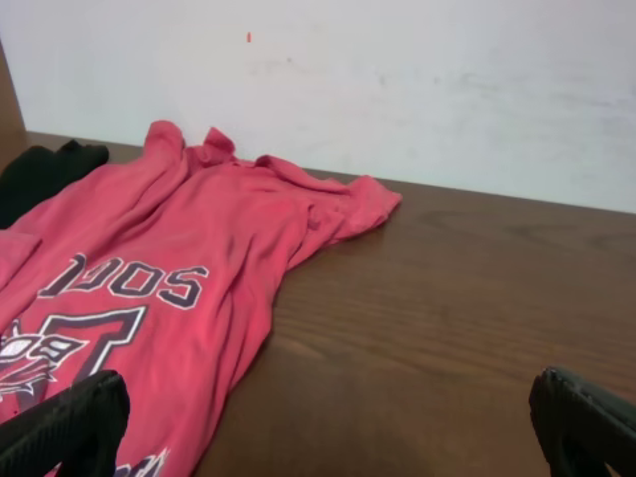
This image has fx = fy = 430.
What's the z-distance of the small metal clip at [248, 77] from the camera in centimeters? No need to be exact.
Small metal clip not found.
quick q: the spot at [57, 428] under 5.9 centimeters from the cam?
No.
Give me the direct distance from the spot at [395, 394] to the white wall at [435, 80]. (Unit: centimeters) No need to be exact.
41
